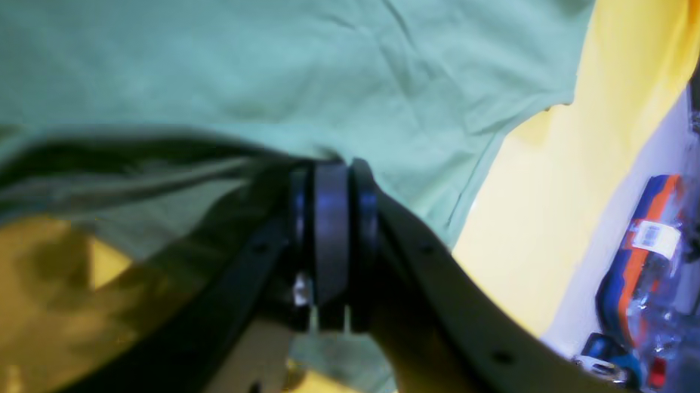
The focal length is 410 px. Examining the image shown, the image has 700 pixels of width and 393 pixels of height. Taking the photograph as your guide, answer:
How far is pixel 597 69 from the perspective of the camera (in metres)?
0.37

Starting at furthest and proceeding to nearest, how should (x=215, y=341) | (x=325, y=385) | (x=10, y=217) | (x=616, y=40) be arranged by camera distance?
(x=616, y=40) → (x=325, y=385) → (x=10, y=217) → (x=215, y=341)

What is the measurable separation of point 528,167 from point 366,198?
0.26 m

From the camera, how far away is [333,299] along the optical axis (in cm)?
9.6

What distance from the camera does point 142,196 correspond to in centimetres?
12.3

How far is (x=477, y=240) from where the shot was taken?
11.26 inches

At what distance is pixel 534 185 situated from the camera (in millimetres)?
331

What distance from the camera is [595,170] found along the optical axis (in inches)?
16.10

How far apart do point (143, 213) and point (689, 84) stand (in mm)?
709

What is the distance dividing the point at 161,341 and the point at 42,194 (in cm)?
7.6

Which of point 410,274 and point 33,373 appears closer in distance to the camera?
point 410,274

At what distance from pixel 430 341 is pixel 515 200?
0.27m

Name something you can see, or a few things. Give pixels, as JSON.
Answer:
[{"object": "shirt", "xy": [231, 44]}]

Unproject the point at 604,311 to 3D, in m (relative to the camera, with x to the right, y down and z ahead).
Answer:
(0.281, 0.128, 0.463)

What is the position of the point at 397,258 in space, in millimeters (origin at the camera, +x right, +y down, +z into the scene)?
(10, 13, 85)

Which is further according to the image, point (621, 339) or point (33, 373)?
point (621, 339)

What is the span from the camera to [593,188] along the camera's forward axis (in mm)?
414

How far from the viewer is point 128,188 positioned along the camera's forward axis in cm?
12.1
